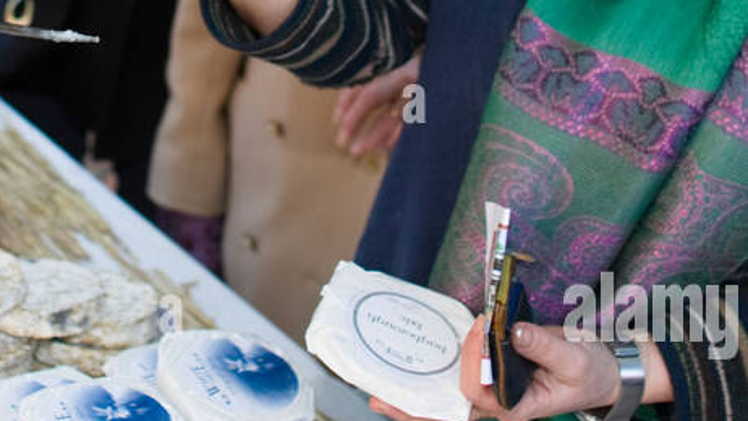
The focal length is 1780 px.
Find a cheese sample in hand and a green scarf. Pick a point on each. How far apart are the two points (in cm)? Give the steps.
Cheese sample in hand: pixel (392, 340), depth ≈ 110.4 cm
Green scarf: pixel (643, 38), depth ≈ 120.1 cm
Gap in the image plane ≈ 25.8 cm
Depth gap = 120.1 - 110.4 = 9.7 cm
Distance = √(gap in the image plane² + depth gap²) = √(25.8² + 9.7²) = 27.6 cm
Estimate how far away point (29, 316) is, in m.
1.262
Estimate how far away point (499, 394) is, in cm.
104.4
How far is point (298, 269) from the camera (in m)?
1.818
